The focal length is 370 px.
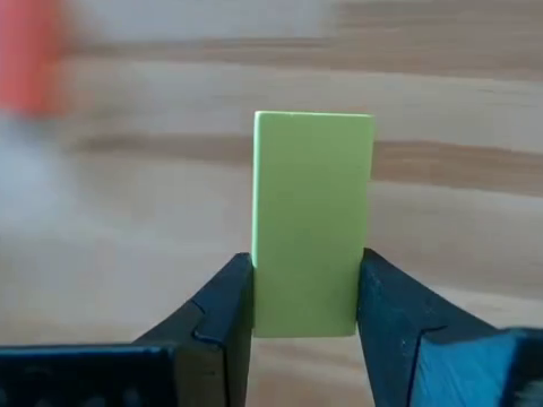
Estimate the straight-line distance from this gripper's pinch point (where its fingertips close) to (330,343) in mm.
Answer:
87

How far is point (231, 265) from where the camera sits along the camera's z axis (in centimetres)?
9.6

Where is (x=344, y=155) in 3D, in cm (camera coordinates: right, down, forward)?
(1.8, -1.2, 9.0)

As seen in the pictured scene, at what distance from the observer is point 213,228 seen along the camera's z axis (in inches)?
7.01

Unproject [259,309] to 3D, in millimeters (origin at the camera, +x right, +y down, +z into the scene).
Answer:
(-3, 28, 97)

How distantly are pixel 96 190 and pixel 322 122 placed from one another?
141 millimetres

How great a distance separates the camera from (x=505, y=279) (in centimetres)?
15.9

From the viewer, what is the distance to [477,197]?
6.12 inches

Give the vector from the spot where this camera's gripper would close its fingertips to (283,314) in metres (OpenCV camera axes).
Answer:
(-0.005, 0.011, -0.012)

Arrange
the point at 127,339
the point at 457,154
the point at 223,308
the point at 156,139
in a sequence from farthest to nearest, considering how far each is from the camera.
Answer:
the point at 127,339 → the point at 156,139 → the point at 457,154 → the point at 223,308

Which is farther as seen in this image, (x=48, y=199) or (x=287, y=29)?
(x=48, y=199)

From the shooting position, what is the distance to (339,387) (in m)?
0.18

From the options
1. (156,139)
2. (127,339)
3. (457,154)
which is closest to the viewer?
(457,154)

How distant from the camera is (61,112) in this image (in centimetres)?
18.1

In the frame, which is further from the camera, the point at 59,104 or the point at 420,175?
the point at 59,104

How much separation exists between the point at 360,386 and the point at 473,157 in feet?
0.39

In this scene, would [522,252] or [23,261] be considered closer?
[522,252]

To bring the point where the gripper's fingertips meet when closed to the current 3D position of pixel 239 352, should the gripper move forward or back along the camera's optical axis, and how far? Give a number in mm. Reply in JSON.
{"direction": "back", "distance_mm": 26}

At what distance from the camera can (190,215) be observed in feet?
0.59

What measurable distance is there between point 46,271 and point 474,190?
0.22m

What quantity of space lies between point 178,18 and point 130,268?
124mm

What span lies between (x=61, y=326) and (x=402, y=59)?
0.22 m

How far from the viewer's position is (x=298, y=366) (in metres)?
0.18

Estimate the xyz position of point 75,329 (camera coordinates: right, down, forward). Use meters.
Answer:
(-0.110, 0.071, 0.203)

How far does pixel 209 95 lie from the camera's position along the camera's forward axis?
6.58 inches

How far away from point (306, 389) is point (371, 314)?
0.12m

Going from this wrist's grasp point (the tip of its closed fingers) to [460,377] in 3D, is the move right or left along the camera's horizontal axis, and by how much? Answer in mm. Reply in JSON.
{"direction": "right", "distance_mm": 19}
